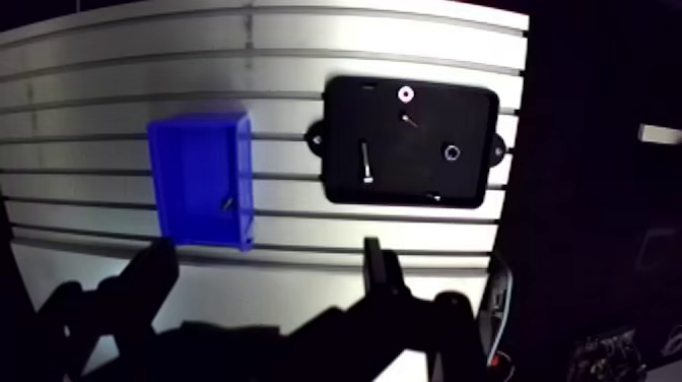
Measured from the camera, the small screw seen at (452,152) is 45.2 centimetres away.
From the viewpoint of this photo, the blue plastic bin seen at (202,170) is 46.7 centimetres away.
